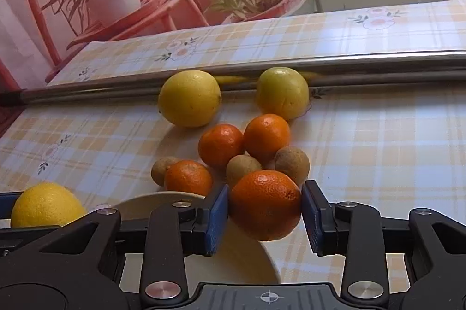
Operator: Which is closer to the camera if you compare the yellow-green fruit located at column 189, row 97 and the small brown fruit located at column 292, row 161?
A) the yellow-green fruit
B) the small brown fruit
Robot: B)
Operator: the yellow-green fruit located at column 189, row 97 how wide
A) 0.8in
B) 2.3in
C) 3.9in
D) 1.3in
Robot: B)
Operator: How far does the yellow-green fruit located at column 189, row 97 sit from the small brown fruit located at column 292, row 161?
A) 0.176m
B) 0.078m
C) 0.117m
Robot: C)
